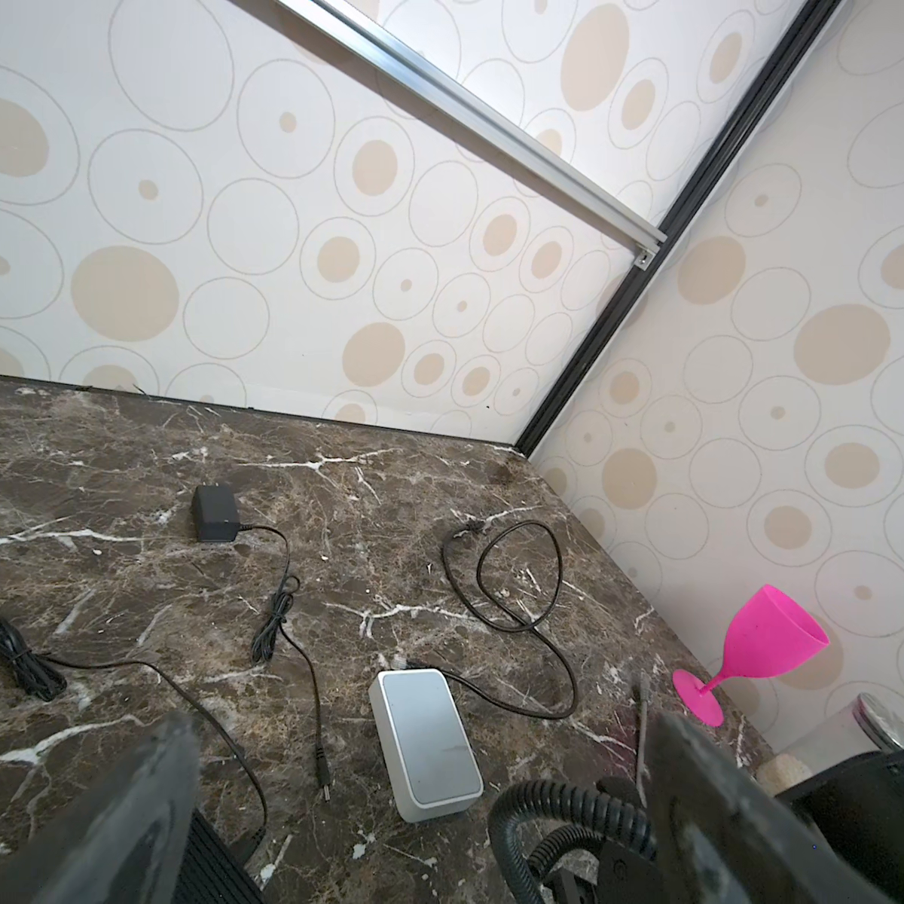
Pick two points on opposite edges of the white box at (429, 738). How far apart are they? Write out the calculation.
True size ≈ 7.2 cm
Edges: (383, 751), (464, 730)
Size in pixels = sqrt((464 - 383)^2 + (751 - 730)^2) = 84 px
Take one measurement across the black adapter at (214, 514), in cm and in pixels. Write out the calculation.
True size ≈ 5.6 cm
Edges: (209, 484), (220, 543)
Size in pixels = sqrt((220 - 209)^2 + (543 - 484)^2) = 60 px
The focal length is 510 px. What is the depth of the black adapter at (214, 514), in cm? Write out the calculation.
Depth = focal length * true size / size in pixels = 510 * 5.6 / 60 = 47.6 cm
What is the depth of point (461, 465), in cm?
85.7
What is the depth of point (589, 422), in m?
0.995
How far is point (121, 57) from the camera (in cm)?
44.5
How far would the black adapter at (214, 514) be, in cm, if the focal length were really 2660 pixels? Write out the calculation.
Depth = focal length * true size / size in pixels = 2660 * 5.6 / 60 = 248.3 cm
